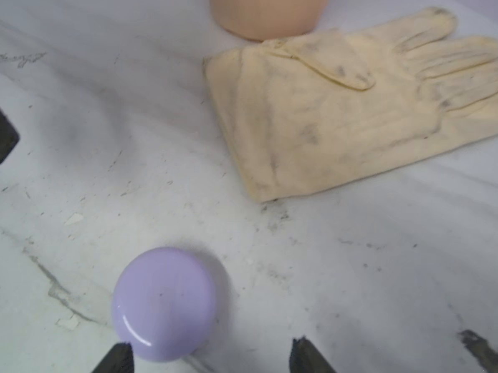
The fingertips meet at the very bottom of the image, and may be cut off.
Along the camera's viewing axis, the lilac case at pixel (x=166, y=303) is 0.129 m out.
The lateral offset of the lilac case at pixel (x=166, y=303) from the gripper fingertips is 0.018 m to the left.
